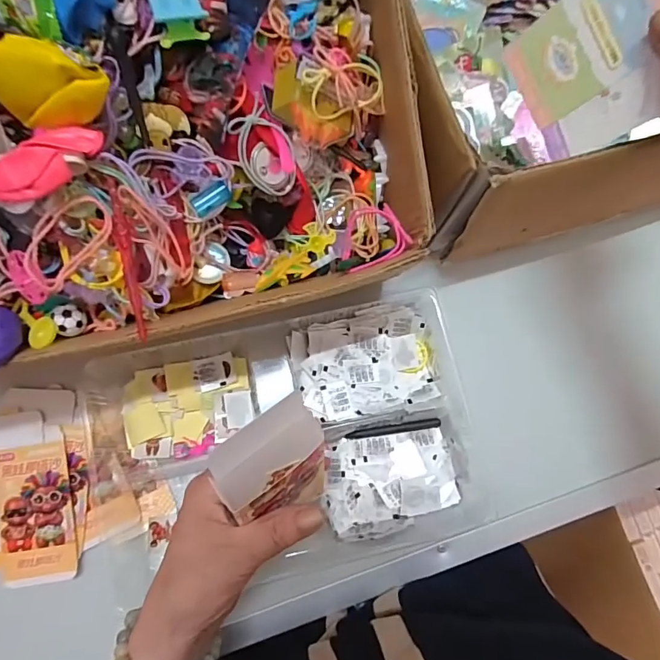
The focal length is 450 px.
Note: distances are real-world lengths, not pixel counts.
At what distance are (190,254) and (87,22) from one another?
13.8 cm

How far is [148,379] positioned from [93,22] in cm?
25.9

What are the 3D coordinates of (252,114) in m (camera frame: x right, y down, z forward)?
(-0.051, -0.141, 0.310)

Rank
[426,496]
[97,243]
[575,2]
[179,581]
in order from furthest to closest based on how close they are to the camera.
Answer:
[426,496], [575,2], [97,243], [179,581]

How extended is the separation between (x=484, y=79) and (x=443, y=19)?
64mm

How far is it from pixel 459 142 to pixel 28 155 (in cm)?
26.5

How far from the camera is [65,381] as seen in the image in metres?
0.418

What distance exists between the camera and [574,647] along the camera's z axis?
13.51 inches

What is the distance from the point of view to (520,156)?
440mm

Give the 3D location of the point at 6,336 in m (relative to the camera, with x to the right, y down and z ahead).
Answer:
(-0.203, 0.005, 0.282)

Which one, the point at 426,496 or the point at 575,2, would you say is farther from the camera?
the point at 426,496

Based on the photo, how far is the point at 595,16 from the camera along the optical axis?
1.007 ft

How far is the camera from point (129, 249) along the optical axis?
0.286m

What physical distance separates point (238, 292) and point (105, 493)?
225mm

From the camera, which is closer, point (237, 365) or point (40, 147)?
point (40, 147)

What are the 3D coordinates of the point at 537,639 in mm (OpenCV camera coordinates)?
(173, 257, 358)

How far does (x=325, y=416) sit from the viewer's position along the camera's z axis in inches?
15.60

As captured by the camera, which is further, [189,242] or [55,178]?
[189,242]

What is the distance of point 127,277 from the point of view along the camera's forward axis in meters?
0.284

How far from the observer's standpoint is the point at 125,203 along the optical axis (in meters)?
0.282

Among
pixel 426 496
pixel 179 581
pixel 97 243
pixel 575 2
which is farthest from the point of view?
pixel 426 496

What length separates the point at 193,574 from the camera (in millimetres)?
245
